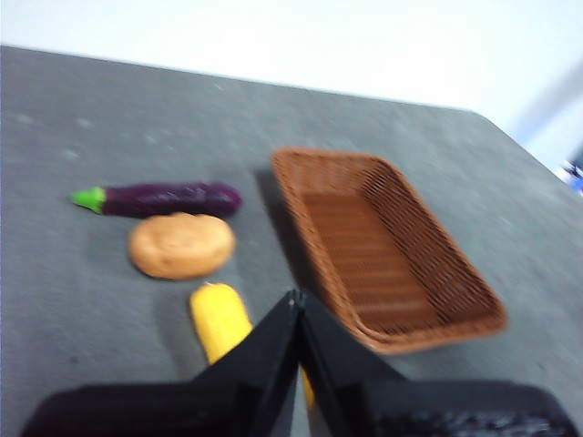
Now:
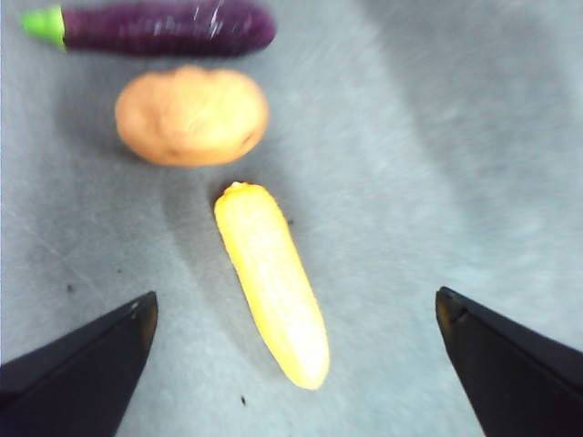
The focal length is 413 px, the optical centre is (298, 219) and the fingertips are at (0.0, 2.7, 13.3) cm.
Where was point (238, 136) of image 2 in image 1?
[212, 250]
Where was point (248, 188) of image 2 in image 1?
[217, 285]
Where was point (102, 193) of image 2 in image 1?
[109, 297]
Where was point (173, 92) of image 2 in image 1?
[170, 222]
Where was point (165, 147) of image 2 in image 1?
[161, 256]
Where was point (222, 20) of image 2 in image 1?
[206, 193]
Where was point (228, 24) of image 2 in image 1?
[209, 195]
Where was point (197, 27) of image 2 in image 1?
[188, 196]
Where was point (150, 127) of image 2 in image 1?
[152, 243]
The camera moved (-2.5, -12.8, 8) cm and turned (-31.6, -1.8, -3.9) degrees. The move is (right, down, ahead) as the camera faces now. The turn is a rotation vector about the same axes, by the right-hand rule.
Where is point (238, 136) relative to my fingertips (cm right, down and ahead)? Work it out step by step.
In image 1: (212, 250)
Lens distortion: small
With the camera's turn undone = (212, 250) rotated by (31.6, 1.8, 3.9) degrees = (222, 0)
Disparity in y = 0 - 136 = -136 px
Pixels from centre = 0 - 219 = -219 px
Depth = (focal length * move down - pixels from centre * move ahead) / disparity = (413 * (-12.8) - (-219) * 8) / (-136) = (-5286.4 - (-1752)) / (-136) = -3534.4 / (-136) = 26.0 cm
Right of the camera = (x - centre x) * depth / focal length = (238 - 298) * 26.0 / 413 = -3.8 cm
Down from the camera = (y - centre y) * depth / focal length = (136 - 219) * 26.0 / 413 = -5.2 cm
From the fingertips = (right, down, depth) - fingertips = (-3.8, -5.2, 26.0) - (0.0, 2.7, 13.3) = (-3.8, -7.9, 12.7) cm
Would closing now pinch that exact spot? no
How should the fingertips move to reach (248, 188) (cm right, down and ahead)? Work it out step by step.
In image 1: (217, 285)
Lens distortion: small
With the camera's turn undone = (217, 285) rotated by (31.6, 1.8, 3.9) degrees = (229, 42)
Disparity in y = 42 - 188 = -146 px
Pixels from centre = 42 - 219 = -177 px
Depth = (focal length * move down - pixels from centre * move ahead) / disparity = (413 * (-12.8) - (-177) * 8) / (-146) = (-5286.4 - (-1416)) / (-146) = -3870.4 / (-146) = 26.5 cm
Right of the camera = (x - centre x) * depth / focal length = (248 - 298) * 26.5 / 413 = -3.2 cm
Down from the camera = (y - centre y) * depth / focal length = (188 - 219) * 26.5 / 413 = -2.0 cm
From the fingertips = (right, down, depth) - fingertips = (-3.2, -2.0, 26.5) - (0.0, 2.7, 13.3) = (-3.2, -4.7, 13.2) cm
Would closing now pinch that exact spot? no
